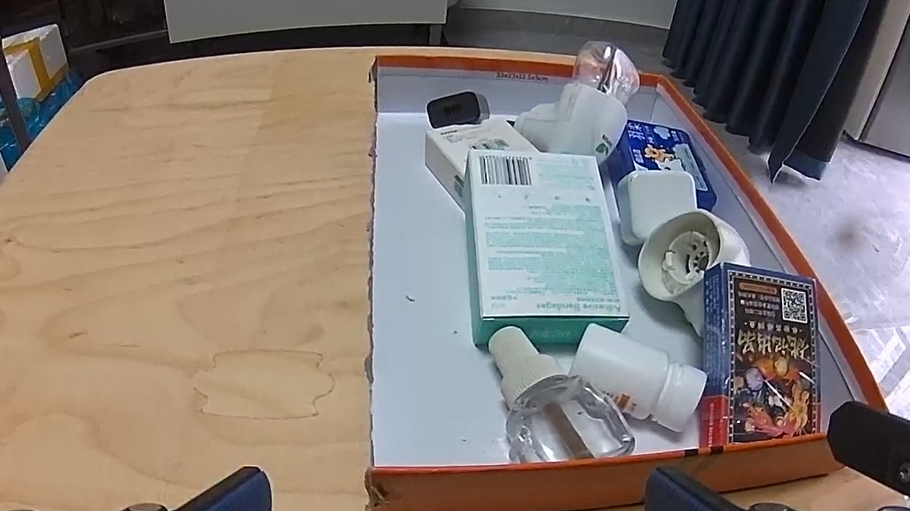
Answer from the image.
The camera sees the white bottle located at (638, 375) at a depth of 23.8 centimetres.
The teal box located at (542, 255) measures 7.2 centimetres across.
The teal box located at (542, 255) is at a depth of 26.8 centimetres.
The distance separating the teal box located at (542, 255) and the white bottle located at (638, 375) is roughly 7.2 centimetres.
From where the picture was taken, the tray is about 25.4 centimetres away.
